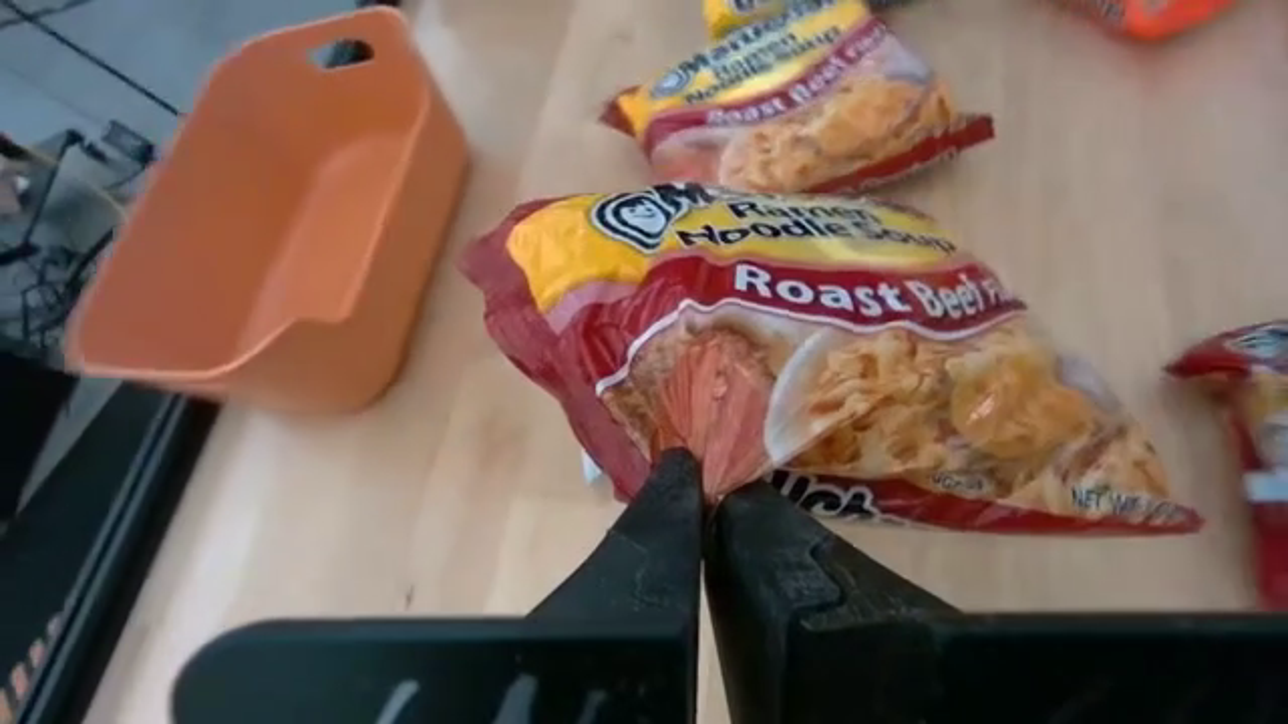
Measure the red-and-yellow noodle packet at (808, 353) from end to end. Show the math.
True span ≈ 12.9 cm
Edges: (488, 322), (1097, 381)
Apparent span = √((1097 - 488)² + (381 - 322)²) = 612 px
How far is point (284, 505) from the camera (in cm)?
31.7
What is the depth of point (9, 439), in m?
1.801
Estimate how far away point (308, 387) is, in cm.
28.6
